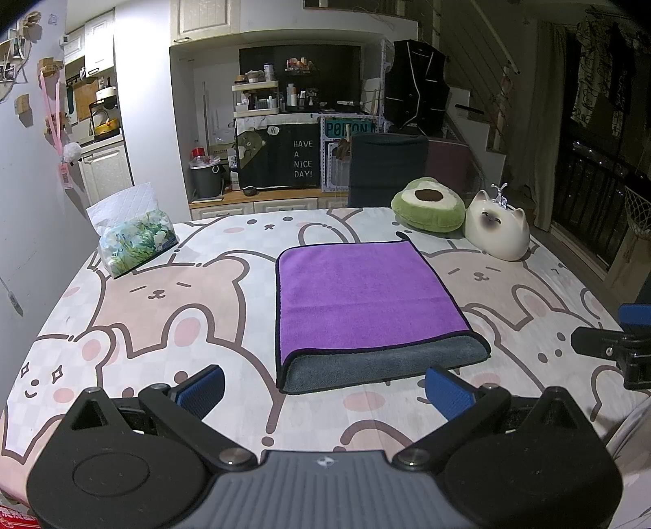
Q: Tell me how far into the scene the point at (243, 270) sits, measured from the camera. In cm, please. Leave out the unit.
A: 55.4
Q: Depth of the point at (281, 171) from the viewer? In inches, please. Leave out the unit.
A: 84.1
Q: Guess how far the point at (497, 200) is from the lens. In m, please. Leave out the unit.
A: 0.587
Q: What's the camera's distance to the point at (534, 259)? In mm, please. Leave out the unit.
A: 611
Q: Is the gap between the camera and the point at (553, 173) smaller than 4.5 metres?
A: yes
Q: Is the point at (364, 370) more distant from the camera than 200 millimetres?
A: yes
